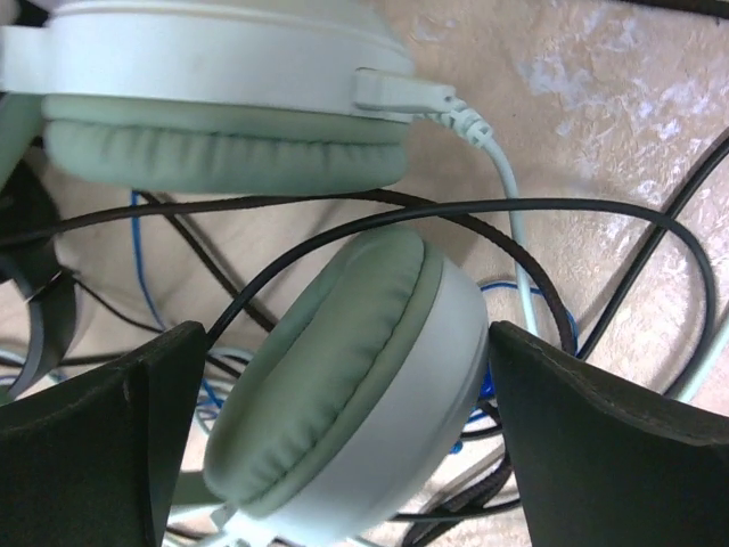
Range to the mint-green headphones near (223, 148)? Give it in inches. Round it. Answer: 4 inches
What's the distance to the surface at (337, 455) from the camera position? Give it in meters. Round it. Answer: 0.11 meters
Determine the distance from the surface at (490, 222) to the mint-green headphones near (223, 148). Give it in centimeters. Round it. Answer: 11 centimeters
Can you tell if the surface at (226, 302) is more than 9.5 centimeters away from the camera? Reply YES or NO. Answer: YES
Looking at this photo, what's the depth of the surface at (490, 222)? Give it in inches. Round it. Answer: 7 inches
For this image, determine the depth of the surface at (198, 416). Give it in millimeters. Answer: 240 millimeters
